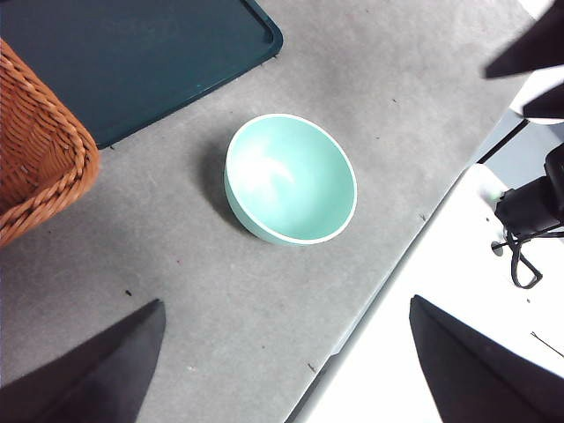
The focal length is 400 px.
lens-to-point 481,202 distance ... 51.0 centimeters.
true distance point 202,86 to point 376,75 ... 24.1 centimeters.
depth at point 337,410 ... 33.3 centimeters.
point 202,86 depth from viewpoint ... 39.2 centimeters.
